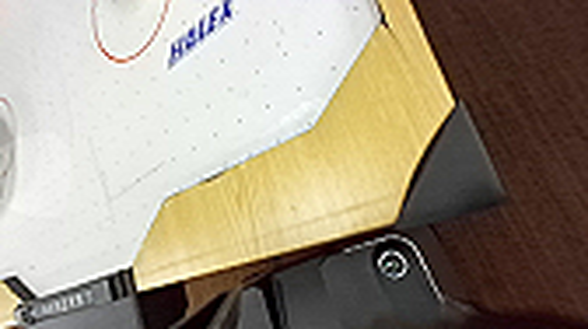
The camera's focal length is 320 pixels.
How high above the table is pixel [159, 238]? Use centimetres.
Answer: 1.5
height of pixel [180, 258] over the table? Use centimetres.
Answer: 1.5
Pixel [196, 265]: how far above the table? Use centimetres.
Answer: 1.5
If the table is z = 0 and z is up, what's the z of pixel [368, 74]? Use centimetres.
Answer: 1.9
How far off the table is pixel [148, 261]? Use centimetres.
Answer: 1.6
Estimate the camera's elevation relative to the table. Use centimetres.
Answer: 18.6
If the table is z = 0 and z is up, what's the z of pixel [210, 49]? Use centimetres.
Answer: 0.0
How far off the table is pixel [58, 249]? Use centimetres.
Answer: 0.0
